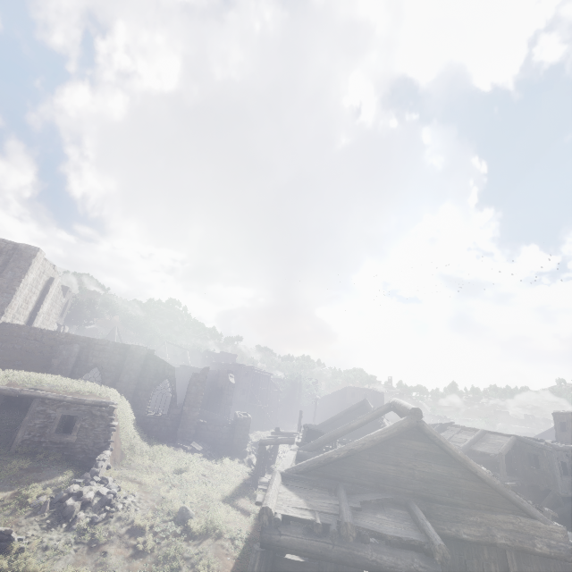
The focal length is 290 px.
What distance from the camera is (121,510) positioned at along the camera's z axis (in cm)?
1120

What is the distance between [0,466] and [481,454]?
116 ft

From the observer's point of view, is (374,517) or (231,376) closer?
(374,517)

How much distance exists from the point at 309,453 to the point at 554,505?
2375cm

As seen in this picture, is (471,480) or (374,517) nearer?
(374,517)

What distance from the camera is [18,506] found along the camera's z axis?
1041cm

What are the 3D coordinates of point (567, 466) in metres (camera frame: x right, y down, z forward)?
(21.11, 13.55, 21.41)

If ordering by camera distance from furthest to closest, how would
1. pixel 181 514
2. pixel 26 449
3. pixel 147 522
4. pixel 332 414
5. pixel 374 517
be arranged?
pixel 332 414 → pixel 26 449 → pixel 181 514 → pixel 147 522 → pixel 374 517

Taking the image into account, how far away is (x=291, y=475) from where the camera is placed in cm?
998

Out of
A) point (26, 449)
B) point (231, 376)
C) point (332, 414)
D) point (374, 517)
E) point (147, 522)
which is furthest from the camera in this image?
point (332, 414)

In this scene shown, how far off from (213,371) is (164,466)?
89.8 ft

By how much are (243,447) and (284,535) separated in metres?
19.1

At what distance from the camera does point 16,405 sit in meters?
19.0

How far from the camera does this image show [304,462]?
10.2 meters

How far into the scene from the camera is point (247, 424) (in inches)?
999

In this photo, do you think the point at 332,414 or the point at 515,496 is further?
the point at 332,414

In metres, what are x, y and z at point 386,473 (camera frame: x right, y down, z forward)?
(3.44, 6.41, 9.79)

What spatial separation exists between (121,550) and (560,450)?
95.8 ft

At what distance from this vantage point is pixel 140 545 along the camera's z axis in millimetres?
9938

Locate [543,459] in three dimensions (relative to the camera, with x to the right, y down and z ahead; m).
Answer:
(19.36, 13.05, 21.47)

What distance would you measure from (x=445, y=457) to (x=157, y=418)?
69.5 ft

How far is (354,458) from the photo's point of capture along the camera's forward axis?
10023mm

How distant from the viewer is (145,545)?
33.2ft
